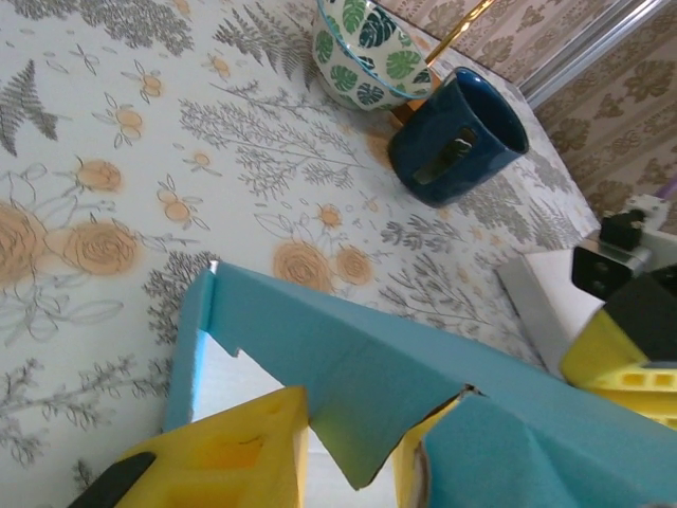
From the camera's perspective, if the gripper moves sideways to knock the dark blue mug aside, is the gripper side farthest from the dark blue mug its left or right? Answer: Left.
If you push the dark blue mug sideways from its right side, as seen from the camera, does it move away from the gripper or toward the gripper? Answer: Toward the gripper.
